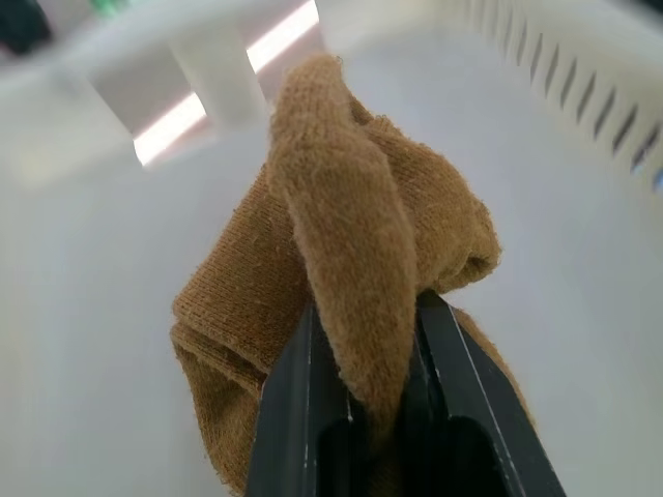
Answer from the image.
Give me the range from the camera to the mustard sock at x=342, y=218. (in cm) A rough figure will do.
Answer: 6
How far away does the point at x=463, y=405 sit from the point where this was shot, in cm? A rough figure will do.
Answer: 6
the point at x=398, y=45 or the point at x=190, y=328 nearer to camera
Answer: point at x=190, y=328
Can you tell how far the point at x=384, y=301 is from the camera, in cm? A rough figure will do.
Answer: 6
